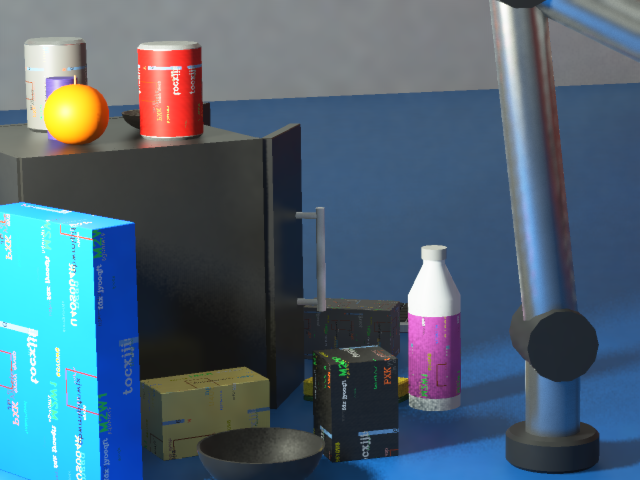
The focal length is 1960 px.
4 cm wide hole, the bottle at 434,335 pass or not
no

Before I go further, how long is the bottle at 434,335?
20 cm

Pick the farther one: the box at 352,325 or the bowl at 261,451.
the box

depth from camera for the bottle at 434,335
232 cm

